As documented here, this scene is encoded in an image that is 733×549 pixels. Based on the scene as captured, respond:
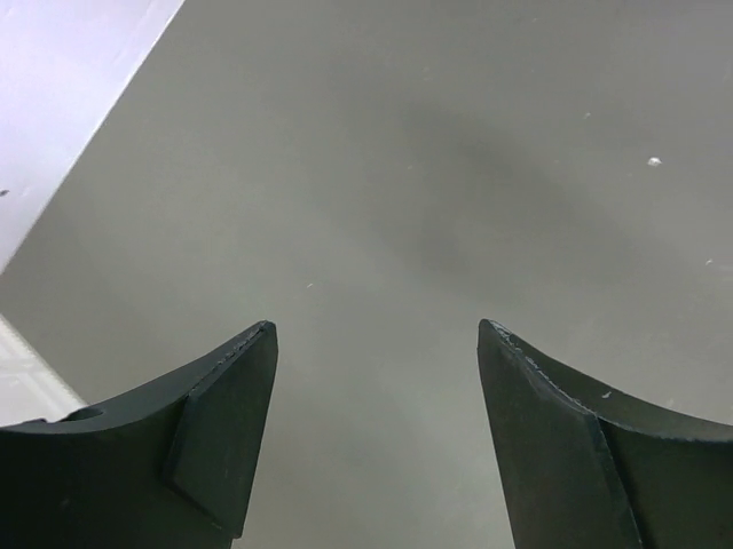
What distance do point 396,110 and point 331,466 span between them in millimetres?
259

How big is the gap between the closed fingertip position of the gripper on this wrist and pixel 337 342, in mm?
174

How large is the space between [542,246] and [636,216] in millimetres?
59

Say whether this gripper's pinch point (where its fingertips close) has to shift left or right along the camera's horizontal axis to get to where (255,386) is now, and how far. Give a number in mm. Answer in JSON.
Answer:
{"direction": "left", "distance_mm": 34}

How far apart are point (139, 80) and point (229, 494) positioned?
16.15 inches

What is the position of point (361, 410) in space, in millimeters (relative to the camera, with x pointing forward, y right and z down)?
(308, -8, 93)

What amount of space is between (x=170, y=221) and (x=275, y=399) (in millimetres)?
173

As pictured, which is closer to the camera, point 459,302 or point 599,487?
point 599,487

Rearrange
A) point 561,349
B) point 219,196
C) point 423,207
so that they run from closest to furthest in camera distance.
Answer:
point 561,349, point 423,207, point 219,196

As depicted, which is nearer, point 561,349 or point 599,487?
point 599,487

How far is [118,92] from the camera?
1.310 feet

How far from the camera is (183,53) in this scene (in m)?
0.389

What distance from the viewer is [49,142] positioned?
37.9 cm

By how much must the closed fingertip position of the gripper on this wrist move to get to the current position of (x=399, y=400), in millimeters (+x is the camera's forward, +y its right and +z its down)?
(153, 17, 66)

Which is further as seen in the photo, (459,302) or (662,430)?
(459,302)

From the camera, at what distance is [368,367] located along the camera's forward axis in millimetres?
310

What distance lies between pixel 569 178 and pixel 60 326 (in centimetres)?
42.5

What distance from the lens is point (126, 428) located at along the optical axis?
0.064 metres

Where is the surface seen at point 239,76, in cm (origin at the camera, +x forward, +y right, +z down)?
(37.1, -11.0, -16.6)

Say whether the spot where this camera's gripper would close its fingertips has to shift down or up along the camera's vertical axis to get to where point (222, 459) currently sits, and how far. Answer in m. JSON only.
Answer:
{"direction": "down", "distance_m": 0.022}

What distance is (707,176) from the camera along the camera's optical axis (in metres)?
0.272

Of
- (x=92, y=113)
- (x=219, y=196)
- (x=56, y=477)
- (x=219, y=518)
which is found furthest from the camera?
(x=92, y=113)

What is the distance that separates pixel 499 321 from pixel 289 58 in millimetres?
264

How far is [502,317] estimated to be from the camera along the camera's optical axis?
0.292m

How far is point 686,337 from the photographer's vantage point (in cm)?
26.3

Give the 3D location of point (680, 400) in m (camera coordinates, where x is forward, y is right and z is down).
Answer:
(0.259, 0.181, 0.074)

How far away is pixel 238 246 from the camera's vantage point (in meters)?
0.349
